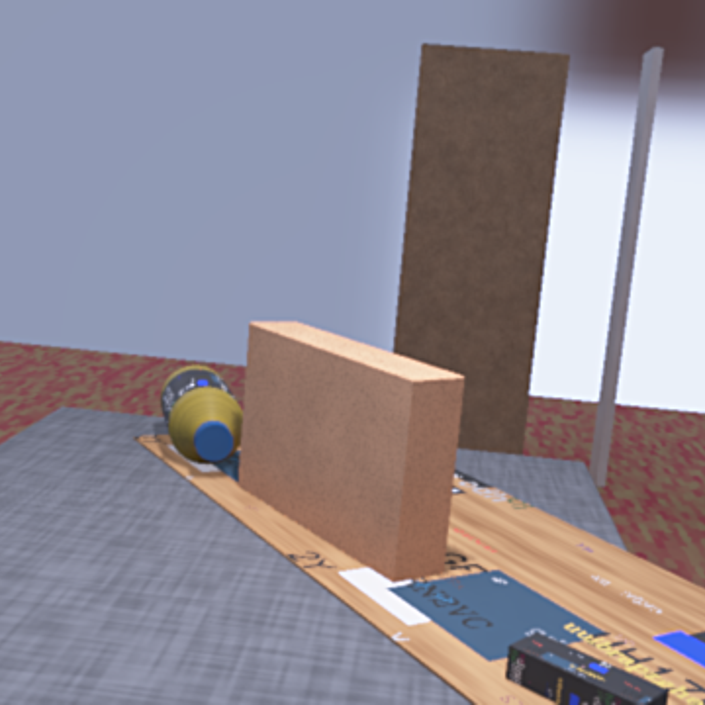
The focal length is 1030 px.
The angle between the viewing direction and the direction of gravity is 80 degrees.
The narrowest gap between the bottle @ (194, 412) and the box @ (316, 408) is 0.5 inches.
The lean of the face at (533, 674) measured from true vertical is 0 degrees.
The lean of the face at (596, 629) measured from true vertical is 90 degrees.
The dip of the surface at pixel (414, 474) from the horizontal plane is 90 degrees.
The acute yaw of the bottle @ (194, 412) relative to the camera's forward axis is 16 degrees.
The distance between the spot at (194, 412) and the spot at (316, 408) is 6.3 inches.
